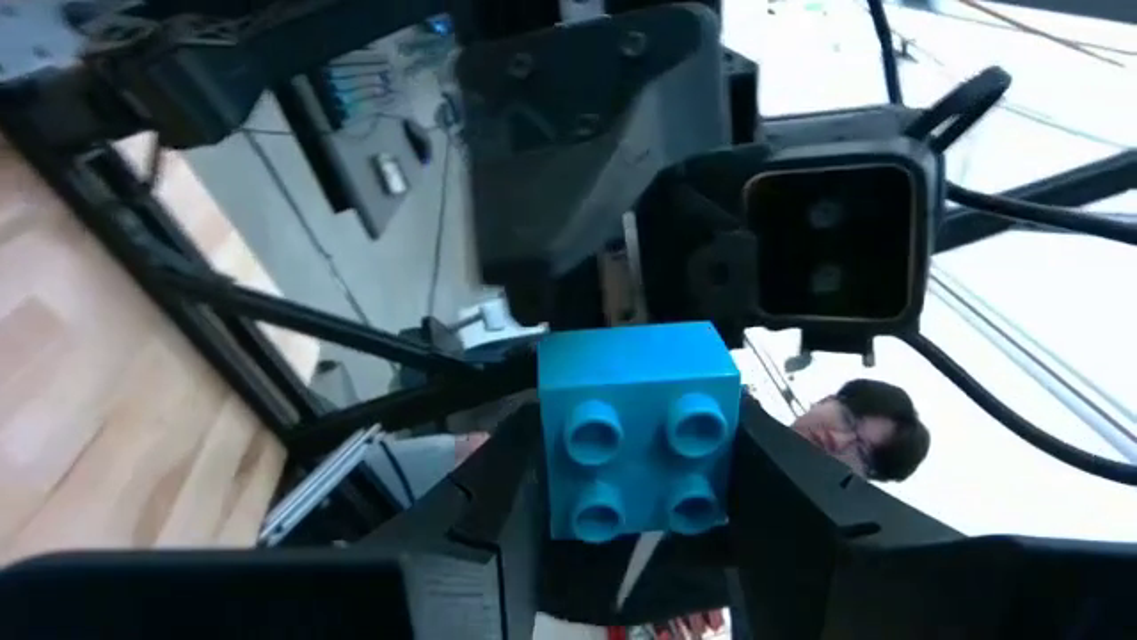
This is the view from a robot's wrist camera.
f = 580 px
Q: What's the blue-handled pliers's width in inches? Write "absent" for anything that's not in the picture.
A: absent
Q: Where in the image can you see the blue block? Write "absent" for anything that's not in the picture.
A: column 635, row 436
